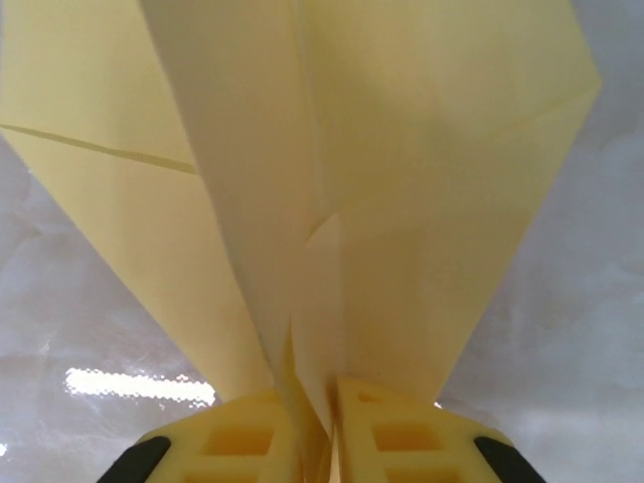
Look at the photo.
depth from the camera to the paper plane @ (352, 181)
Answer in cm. 8.2
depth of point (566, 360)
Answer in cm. 9.4
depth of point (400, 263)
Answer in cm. 8.5
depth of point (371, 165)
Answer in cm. 8.1
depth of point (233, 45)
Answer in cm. 7.5
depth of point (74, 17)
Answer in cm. 7.4
